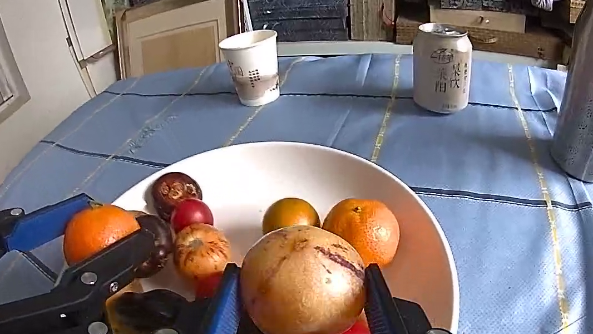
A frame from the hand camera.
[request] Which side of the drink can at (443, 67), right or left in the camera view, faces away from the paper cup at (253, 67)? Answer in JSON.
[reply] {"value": "right"}
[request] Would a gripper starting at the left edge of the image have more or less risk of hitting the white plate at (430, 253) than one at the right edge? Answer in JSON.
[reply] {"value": "less"}
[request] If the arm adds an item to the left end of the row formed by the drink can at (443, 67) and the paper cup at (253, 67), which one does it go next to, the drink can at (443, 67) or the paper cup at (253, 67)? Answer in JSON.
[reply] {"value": "the paper cup"}
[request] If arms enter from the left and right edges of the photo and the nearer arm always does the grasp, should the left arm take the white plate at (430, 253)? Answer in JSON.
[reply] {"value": "no"}
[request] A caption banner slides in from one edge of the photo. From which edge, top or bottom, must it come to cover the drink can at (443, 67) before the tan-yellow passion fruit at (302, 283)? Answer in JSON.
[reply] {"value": "top"}
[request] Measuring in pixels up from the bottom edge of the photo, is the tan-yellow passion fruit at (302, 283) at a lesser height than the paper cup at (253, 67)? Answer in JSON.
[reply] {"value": "yes"}
